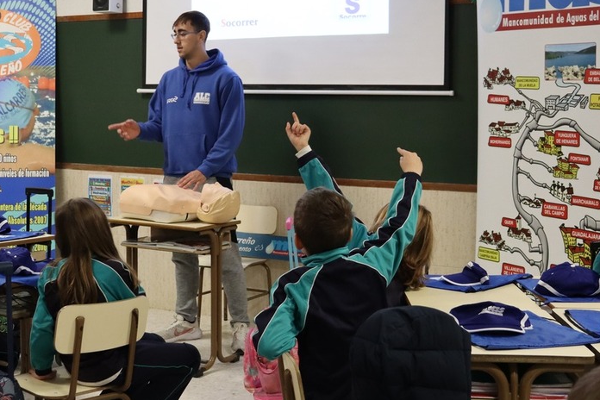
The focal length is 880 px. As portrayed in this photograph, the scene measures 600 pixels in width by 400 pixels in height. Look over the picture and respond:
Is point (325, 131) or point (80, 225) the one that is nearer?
point (80, 225)

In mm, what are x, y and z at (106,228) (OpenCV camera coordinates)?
(-696, 101, 3128)

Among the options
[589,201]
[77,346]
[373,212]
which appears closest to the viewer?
[77,346]

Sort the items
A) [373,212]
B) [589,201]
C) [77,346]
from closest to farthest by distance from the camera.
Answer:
[77,346], [589,201], [373,212]

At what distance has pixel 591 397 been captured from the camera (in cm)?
110

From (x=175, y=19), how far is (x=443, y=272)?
2.46m

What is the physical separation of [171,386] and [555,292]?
146 cm

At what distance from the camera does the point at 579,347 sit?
8.04 feet

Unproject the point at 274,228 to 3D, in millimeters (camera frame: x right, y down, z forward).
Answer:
(-164, 186, 5638)

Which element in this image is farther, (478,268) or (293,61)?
(293,61)

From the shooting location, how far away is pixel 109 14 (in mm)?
6204

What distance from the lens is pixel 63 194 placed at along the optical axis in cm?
655

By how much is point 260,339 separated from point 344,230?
41cm

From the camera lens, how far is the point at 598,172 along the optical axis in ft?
14.5

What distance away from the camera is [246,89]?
224 inches

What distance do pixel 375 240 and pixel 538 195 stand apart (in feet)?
6.81

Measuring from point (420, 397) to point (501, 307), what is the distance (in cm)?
97

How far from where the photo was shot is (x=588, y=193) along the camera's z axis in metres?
4.46

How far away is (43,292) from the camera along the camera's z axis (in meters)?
3.06

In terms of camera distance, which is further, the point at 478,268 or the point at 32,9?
the point at 32,9

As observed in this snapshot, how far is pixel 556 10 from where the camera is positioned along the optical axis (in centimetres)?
450

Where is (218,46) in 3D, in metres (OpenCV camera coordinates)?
(-0.54, -1.01, 5.73)

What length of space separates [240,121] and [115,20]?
172 centimetres
